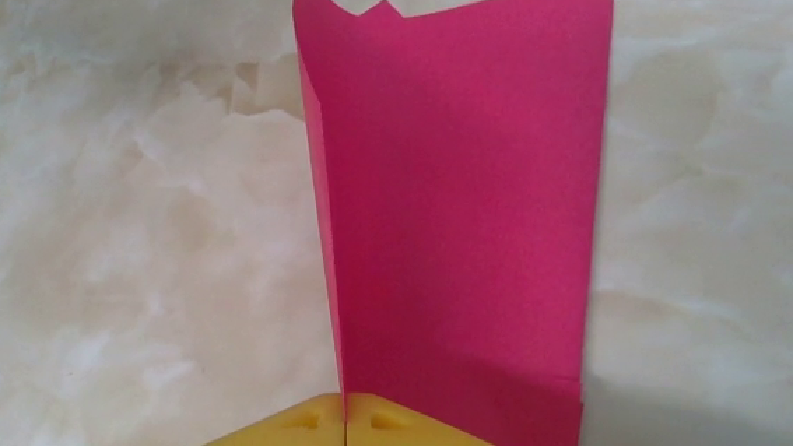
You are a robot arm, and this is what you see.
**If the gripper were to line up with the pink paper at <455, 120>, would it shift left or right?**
Right

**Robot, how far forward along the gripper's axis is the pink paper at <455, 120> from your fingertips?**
~6.5 cm

